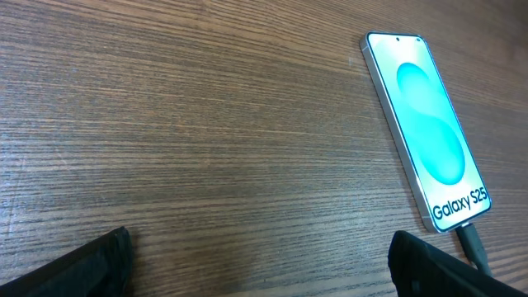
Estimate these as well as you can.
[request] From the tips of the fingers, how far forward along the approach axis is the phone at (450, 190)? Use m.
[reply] 0.078 m
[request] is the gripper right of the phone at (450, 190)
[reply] no
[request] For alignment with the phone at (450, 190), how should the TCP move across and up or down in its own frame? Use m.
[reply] right: 0.127 m, down: 0.032 m
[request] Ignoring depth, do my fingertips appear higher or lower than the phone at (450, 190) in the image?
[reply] lower
